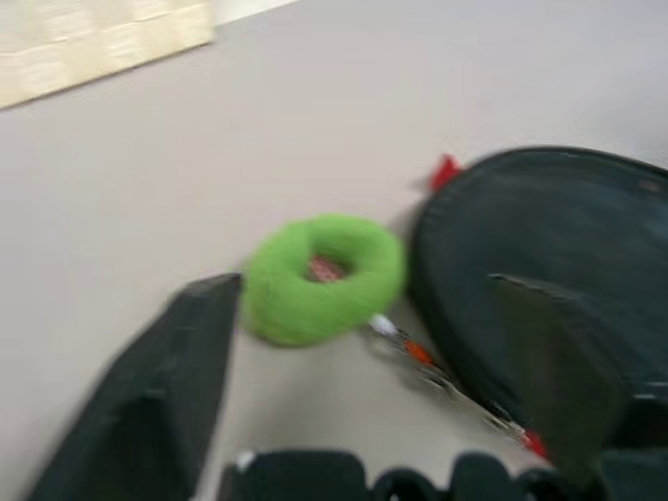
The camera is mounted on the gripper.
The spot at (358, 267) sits 17.9 cm from the camera.
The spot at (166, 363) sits 6.4 cm from the camera.
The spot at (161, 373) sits 6.2 cm from the camera.
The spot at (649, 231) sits 20.6 cm from the camera.
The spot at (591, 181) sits 23.0 cm from the camera.
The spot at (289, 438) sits 14.5 cm from the camera.
